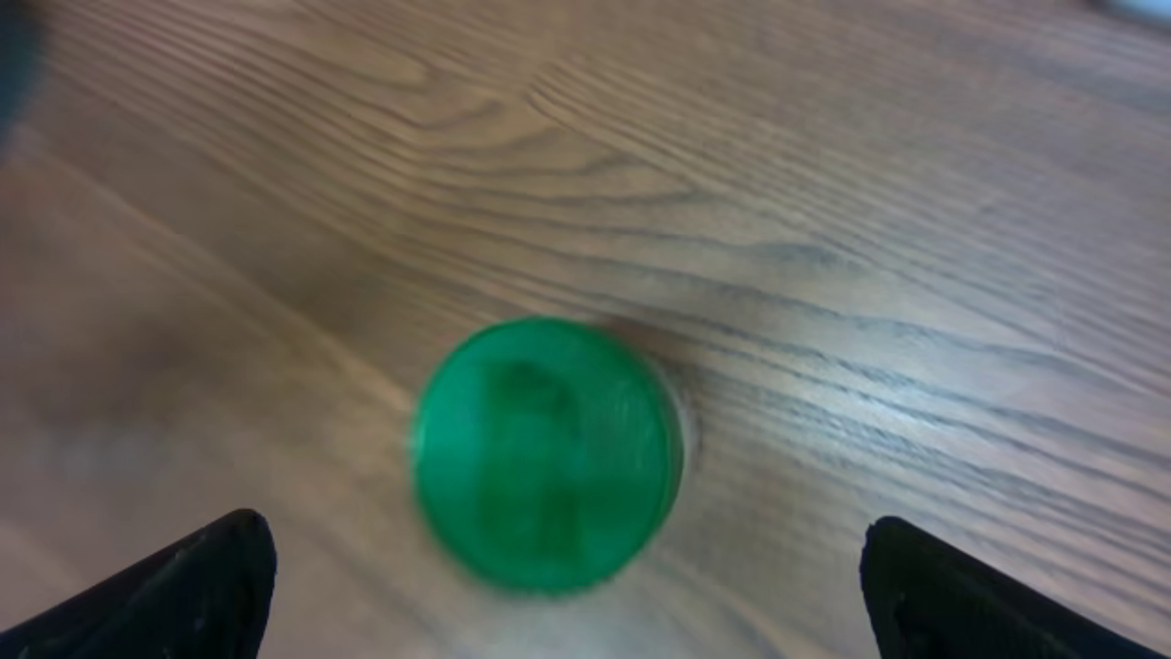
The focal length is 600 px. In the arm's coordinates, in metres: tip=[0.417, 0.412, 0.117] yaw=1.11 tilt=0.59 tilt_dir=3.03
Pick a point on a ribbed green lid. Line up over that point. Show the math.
Ribbed green lid: pixel (546, 423)
Spot straight below the gripper: (620, 504)
Error right in the image ≈ -0.019 m
Error up in the image ≈ 0.017 m
Image right, in the arm's axes = (cos(yaw), sin(yaw)) = (cos(1.11), sin(1.11)) = (0.445, 0.896)
Image up, in the arm's axes = (-sin(yaw), cos(yaw)) = (-0.896, 0.445)
Move = error right × image right + error up × image up = -0.019 × (0.445, 0.896) + 0.017 × (-0.896, 0.445) = (-0.024, -0.009) m
Goal = tip + move = (0.417, 0.412) + (-0.024, -0.009) = (0.393, 0.403) m
Distance to move = √((-0.024)² + (-0.009)²) = 0.026 m
Lined up before moving (within 0.02 m)? 0.026 ≥ 0.02, so no
